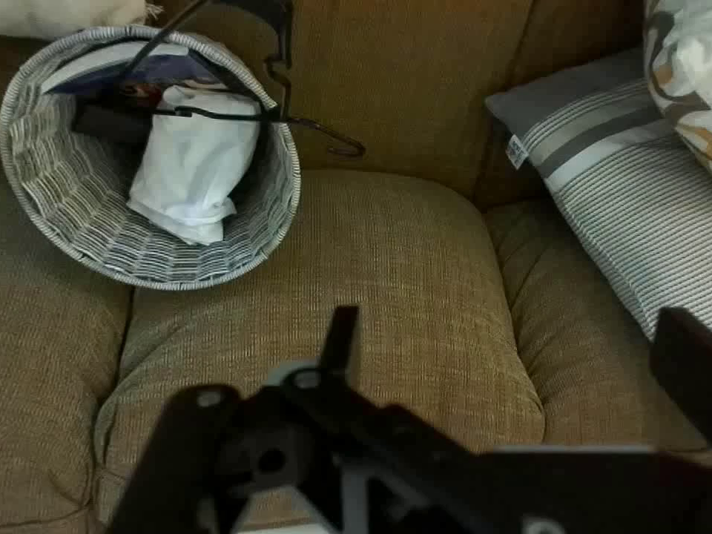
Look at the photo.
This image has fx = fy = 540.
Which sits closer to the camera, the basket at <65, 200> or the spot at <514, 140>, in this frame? The basket at <65, 200>.
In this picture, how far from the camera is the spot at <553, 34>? 0.828 m.
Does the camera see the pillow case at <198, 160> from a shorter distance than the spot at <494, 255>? Yes.
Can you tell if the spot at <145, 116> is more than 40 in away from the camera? No.
